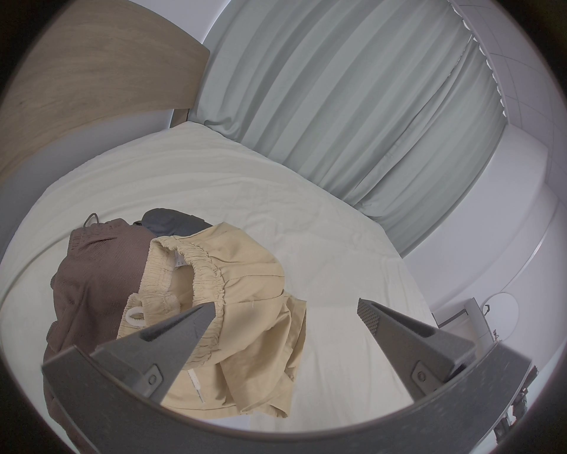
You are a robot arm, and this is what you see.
The distance between the camera and the spot at pixel [242, 139] comes out to 935 millimetres.
The distance between the camera and the spot at pixel [317, 173] comes out to 1146 millimetres.
The distance between the camera and the spot at pixel [382, 272] comes out to 685 millimetres.
